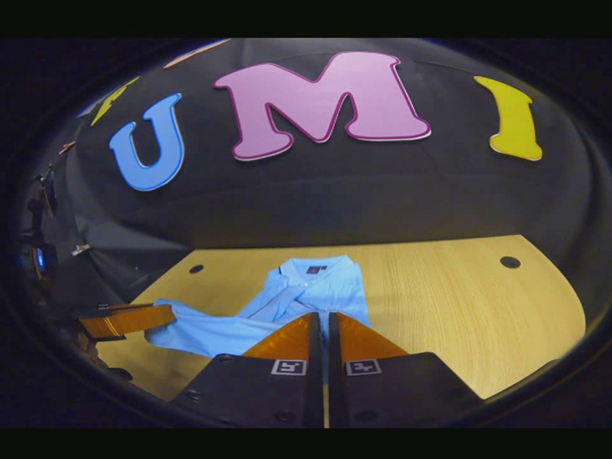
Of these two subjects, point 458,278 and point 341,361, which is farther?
point 458,278

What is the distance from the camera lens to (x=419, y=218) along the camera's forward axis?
45.5 centimetres

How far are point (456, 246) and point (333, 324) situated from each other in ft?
1.709

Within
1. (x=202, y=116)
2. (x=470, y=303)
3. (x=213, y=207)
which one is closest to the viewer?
(x=470, y=303)

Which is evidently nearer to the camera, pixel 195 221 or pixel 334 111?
pixel 334 111

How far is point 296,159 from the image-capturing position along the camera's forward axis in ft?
1.311

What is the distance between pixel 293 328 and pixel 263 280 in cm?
40.0

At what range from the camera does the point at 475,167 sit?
32.6cm

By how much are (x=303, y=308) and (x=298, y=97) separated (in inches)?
17.86

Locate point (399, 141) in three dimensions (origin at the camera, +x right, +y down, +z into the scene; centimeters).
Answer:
(17.8, -19.6, 33.2)

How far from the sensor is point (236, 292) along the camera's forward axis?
0.463m

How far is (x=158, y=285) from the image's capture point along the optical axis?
541 millimetres

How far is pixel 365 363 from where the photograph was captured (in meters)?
0.068

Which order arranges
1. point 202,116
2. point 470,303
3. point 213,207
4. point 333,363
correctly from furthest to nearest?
point 213,207 → point 202,116 → point 470,303 → point 333,363

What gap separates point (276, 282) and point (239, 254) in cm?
24.0

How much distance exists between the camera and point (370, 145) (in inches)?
13.81

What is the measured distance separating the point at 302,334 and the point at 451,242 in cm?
55.7

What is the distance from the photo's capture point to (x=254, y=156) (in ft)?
1.341

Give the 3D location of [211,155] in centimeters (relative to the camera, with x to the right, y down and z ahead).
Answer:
(-23.2, -20.5, 42.8)

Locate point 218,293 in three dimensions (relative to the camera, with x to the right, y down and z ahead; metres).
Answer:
(-0.229, 0.184, 0.466)

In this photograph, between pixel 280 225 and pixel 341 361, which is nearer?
pixel 341 361

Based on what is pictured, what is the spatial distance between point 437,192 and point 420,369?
17.98 inches

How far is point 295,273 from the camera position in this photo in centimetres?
47.8
